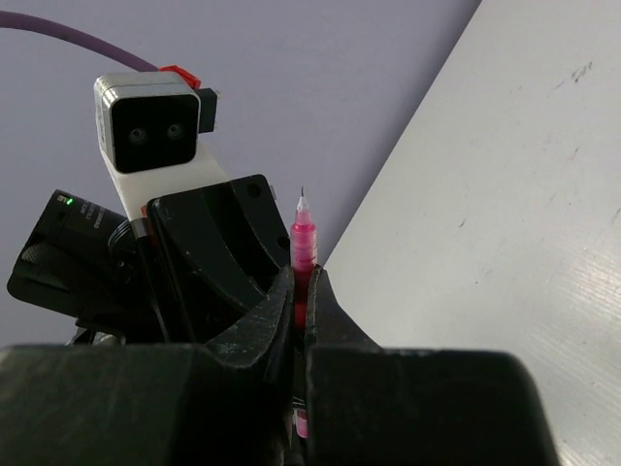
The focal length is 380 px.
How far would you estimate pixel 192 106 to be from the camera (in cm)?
18.3

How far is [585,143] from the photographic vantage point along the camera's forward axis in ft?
1.317

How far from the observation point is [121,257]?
0.759 feet

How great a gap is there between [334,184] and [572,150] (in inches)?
14.36

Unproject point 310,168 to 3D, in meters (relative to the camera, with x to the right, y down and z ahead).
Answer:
(-0.012, -0.106, 0.648)

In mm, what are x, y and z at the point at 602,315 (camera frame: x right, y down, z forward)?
(251, 74, 333)

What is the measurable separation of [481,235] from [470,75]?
0.275m

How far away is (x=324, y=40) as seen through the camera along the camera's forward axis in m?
0.580

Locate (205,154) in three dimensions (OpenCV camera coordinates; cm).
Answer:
(-6.2, -4.2, 20.8)

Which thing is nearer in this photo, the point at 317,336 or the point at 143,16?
the point at 317,336

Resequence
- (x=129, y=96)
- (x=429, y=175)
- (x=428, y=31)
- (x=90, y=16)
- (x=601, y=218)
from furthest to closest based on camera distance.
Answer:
(x=428, y=31) → (x=429, y=175) → (x=90, y=16) → (x=601, y=218) → (x=129, y=96)

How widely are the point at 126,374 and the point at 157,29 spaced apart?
0.569 metres

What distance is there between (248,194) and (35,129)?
1.472ft

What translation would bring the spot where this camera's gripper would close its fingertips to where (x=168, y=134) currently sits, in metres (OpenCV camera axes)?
(-0.068, -0.065, 0.036)

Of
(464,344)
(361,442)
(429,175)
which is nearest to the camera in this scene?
(361,442)

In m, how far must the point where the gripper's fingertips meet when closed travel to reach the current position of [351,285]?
0.480

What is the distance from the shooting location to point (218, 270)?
0.167 meters

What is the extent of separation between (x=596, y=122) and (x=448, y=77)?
0.272m

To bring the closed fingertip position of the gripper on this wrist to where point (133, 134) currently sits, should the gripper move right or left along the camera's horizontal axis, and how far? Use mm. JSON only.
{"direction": "left", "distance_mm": 80}

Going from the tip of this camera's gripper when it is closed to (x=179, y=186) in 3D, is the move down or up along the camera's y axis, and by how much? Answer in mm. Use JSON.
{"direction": "up", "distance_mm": 41}

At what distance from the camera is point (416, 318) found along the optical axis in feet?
1.617

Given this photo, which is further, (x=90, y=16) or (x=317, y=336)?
(x=90, y=16)

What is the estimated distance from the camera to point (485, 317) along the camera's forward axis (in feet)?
1.371

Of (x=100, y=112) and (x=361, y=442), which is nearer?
(x=361, y=442)

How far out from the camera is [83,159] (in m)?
0.515

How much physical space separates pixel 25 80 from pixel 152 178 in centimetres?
41.4

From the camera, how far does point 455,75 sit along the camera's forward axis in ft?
2.001
